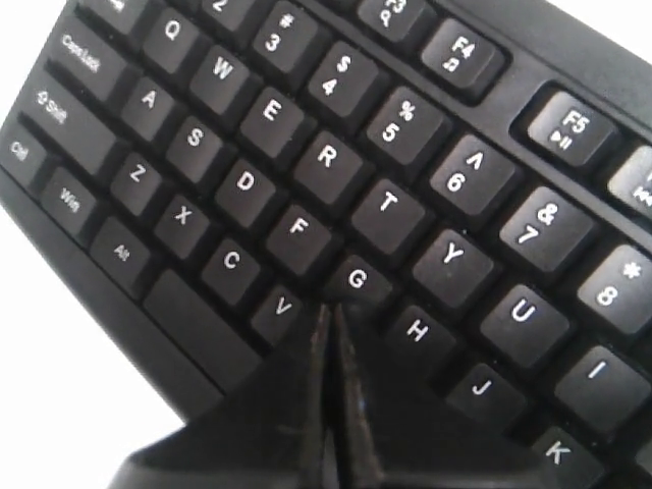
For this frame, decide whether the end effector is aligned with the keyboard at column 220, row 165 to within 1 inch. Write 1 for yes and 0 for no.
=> 0
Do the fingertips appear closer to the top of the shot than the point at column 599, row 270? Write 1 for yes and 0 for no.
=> 0
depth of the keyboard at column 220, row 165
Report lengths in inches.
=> 5.3 inches
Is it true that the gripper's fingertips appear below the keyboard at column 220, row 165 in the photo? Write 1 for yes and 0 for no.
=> 1
